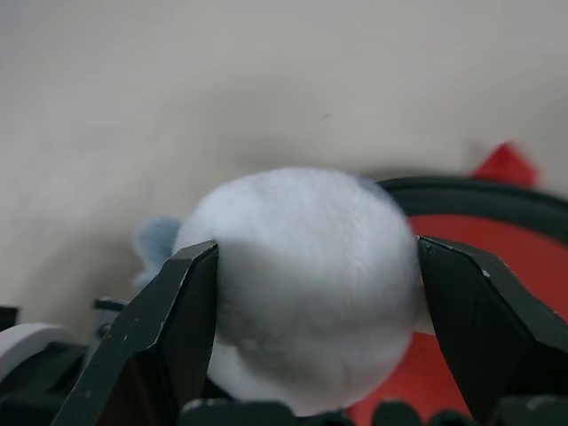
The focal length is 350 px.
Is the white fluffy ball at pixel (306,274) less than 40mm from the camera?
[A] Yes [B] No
[B]

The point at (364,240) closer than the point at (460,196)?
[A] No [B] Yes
[B]

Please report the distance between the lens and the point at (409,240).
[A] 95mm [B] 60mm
[A]

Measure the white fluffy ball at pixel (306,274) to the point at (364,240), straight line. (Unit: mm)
17mm.

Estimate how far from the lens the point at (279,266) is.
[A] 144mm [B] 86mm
[B]

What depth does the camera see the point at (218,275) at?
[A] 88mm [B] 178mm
[A]

